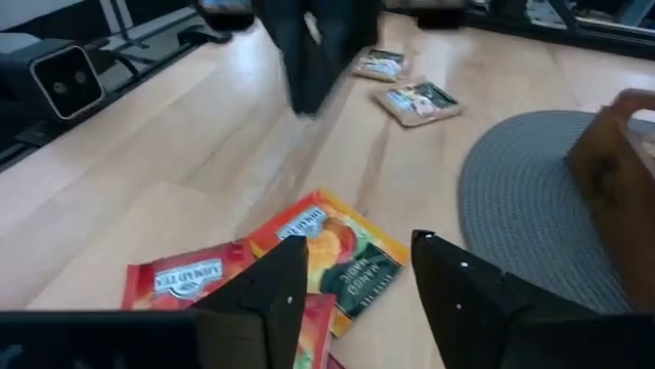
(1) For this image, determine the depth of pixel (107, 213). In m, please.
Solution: Approx. 0.195 meters.
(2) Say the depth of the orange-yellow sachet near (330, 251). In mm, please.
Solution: Approx. 186 millimeters.
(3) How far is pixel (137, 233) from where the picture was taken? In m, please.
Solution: Approx. 0.187 meters.
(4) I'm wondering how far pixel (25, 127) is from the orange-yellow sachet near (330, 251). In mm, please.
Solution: Approx. 244 millimeters.
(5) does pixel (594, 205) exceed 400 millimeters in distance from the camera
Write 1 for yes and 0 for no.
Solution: 0
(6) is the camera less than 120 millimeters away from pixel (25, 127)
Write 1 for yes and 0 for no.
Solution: 0
